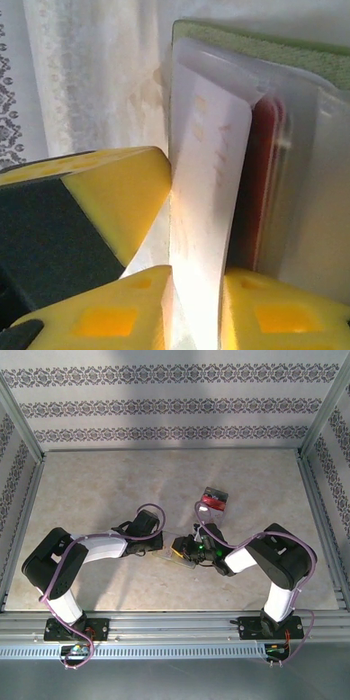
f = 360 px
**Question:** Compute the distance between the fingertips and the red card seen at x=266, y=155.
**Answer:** 38 mm.

